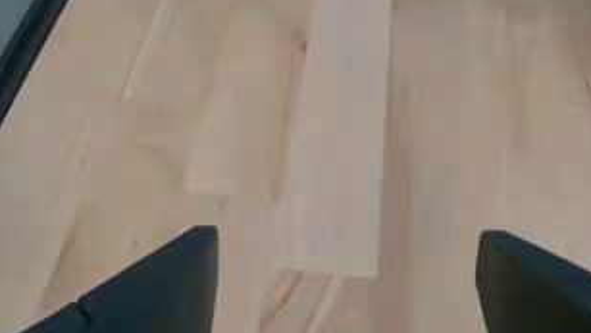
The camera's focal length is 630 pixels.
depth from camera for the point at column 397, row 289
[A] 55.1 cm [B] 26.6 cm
B
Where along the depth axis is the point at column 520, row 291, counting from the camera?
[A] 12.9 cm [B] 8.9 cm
B
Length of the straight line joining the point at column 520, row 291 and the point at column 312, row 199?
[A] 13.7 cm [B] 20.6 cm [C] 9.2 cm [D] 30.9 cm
B
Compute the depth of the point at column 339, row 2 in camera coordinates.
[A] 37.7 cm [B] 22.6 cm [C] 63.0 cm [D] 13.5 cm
A
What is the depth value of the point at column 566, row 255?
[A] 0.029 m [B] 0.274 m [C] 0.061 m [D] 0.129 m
B
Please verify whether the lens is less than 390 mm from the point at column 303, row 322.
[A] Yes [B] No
A
